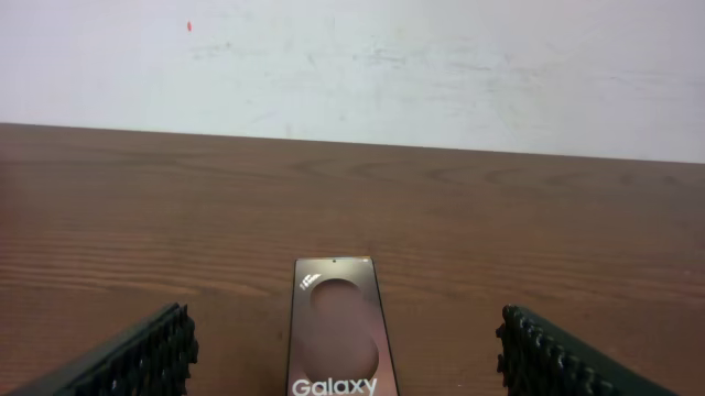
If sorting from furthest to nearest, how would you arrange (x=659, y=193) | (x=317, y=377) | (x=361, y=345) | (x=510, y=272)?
(x=659, y=193), (x=510, y=272), (x=361, y=345), (x=317, y=377)

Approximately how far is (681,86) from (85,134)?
98.6 cm

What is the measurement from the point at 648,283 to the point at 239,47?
58.6cm

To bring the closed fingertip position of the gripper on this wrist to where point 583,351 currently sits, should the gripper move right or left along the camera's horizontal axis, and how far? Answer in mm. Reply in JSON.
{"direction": "right", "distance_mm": 46}

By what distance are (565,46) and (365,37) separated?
0.320m

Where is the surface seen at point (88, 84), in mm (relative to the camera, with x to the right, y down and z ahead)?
(-406, -174, 538)

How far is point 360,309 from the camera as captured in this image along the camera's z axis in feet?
0.997

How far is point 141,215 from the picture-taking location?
39.0 cm

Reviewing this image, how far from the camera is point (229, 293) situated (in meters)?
0.309

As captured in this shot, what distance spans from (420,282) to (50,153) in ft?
1.727

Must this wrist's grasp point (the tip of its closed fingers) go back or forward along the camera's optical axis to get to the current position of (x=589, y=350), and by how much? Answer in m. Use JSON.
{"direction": "back", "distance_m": 0.024}

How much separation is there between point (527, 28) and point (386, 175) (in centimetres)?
31.8

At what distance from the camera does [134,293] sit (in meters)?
0.301

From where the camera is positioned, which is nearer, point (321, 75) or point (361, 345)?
point (361, 345)

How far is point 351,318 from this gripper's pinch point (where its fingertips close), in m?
0.212

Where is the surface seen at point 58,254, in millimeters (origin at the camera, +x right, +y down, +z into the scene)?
(-277, 52, 331)

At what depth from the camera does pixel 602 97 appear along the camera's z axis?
60.9 cm

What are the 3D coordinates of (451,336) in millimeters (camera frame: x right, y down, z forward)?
(77, 111, 289)

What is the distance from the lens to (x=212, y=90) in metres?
0.555

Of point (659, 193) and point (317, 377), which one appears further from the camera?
point (659, 193)

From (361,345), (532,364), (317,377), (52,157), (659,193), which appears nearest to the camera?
(532,364)

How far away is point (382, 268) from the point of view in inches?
13.73

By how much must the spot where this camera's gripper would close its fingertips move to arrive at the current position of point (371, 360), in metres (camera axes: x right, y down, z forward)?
(0.013, 0.086, 0.170)

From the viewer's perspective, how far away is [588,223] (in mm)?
450

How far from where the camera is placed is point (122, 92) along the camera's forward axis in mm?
548

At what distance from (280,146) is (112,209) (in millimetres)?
248

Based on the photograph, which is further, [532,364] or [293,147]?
[293,147]
